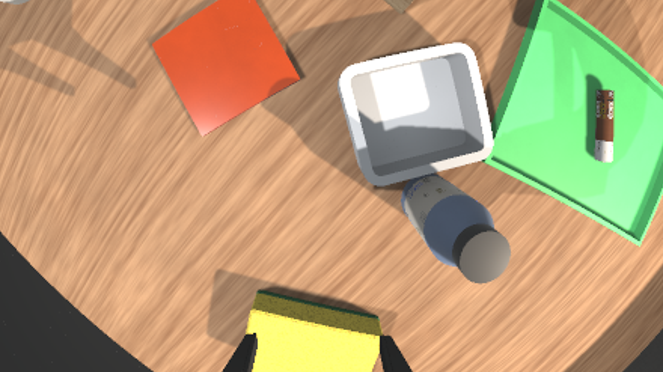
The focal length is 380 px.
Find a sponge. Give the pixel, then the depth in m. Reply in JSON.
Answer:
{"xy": [312, 344], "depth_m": 0.294}

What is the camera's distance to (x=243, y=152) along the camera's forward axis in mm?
297

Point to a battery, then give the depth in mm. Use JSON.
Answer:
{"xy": [604, 124], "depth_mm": 277}

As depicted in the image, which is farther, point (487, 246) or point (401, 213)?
point (401, 213)

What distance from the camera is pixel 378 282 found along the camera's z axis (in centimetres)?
32.4

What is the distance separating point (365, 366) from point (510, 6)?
33.1 centimetres

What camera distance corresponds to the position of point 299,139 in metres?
0.296

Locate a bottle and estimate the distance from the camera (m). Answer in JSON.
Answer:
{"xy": [455, 228], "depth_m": 0.204}

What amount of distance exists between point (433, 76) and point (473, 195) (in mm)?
105

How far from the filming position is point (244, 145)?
11.65 inches

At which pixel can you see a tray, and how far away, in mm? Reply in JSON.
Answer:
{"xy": [416, 113], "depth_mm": 290}

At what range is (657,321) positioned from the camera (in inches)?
13.83

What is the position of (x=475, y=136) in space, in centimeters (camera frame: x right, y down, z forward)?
(10.8, -3.8, 27.3)

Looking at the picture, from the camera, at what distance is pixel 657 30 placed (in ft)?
0.900

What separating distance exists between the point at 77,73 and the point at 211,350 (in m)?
0.291

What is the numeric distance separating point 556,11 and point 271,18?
0.241m

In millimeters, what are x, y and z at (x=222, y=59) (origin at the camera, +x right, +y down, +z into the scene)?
(-82, -97, 272)

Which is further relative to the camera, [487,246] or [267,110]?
[267,110]

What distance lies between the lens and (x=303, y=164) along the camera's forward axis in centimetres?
30.0

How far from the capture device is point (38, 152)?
29.0cm

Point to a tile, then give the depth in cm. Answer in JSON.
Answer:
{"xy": [225, 60], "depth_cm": 27.2}

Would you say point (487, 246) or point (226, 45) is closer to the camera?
point (487, 246)
